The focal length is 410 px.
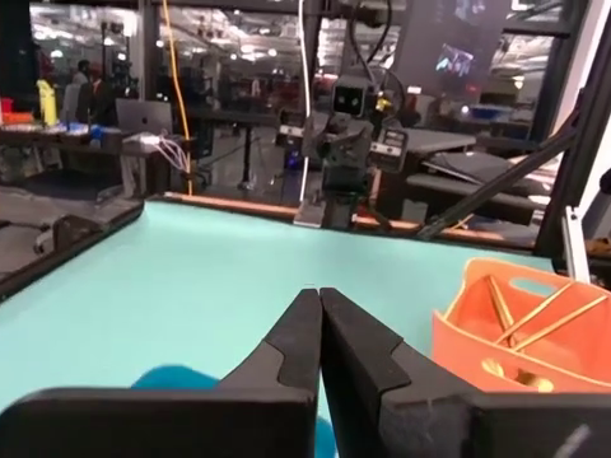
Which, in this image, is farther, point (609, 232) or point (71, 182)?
point (71, 182)

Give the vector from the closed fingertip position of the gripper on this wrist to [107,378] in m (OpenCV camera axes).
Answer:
(-0.177, 0.112, 0.239)

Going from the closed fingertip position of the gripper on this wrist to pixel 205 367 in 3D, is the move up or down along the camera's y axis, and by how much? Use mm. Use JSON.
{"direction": "down", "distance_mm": 110}

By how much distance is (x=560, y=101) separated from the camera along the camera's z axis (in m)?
3.346

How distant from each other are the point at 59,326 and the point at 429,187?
0.902 m

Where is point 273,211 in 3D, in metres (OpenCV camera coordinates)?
(-0.069, -0.035, 0.848)

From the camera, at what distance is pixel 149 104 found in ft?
8.138

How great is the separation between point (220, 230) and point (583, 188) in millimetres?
615

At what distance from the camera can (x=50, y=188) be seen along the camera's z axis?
270.4cm

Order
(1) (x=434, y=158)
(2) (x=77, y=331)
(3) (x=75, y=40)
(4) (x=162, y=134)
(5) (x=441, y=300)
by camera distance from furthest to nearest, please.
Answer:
(3) (x=75, y=40), (4) (x=162, y=134), (1) (x=434, y=158), (5) (x=441, y=300), (2) (x=77, y=331)

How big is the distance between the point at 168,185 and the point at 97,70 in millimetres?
1886

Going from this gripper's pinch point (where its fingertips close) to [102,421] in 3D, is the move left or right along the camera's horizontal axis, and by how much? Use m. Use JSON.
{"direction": "left", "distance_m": 0.020}

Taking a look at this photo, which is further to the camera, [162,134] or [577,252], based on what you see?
[162,134]

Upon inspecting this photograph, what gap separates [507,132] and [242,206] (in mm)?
3487

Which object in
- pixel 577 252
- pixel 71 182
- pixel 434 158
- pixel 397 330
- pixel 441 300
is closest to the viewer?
pixel 397 330

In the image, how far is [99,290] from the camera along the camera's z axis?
48.4cm

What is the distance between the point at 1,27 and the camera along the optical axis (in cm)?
329.7

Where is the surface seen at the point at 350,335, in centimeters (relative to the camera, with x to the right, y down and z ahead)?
(0.8, 2.0, 7.7)

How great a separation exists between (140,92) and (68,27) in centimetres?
90.7

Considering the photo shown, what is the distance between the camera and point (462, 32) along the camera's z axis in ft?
3.942

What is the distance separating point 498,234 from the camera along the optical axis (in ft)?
2.993

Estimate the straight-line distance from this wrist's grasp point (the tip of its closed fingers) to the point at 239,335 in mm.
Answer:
347

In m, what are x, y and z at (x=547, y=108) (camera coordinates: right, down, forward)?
(1.955, -0.974, 3.462)

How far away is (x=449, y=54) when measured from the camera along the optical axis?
119.0cm

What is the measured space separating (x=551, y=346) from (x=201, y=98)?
3.824m

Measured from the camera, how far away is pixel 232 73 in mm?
3737

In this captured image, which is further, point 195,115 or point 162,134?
point 195,115
